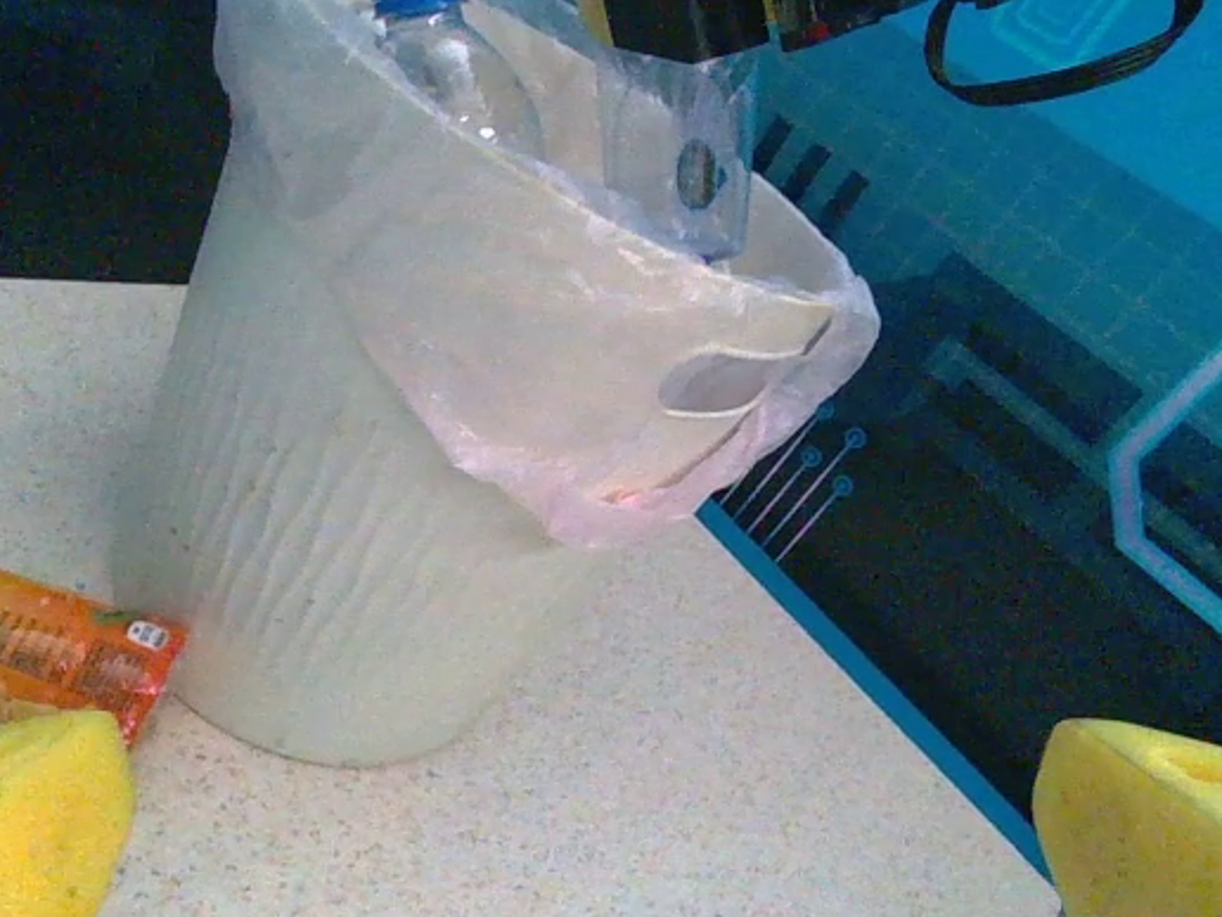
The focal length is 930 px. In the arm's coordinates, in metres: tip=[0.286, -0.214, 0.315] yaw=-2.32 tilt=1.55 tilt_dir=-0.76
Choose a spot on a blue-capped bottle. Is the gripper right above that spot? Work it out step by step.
Blue-capped bottle: at (444, 58)
Where the gripper would land: below the image
Offset right in the image ≈ -0.058 m
Offset up in the image ≈ 0.255 m
Image right, in the arm's axes = (cos(yaw), sin(yaw)) = (cos(-2.32), sin(-2.32)) = (-0.681, -0.732)
Image up, in the arm's axes = (-sin(yaw), cos(yaw)) = (0.732, -0.681)
Move = offset right × image right + offset up × image up = -0.058 × (-0.681, -0.732) + 0.255 × (0.732, -0.681) = (0.226, -0.131) m
New position = tip + move = (0.286, -0.214) + (0.226, -0.131) = (0.512, -0.345) m
Length of the move = √(0.226² + (-0.131)²) = 0.261 m
Lined up (within 0.02 m)? 0.261 ≥ 0.02, so no
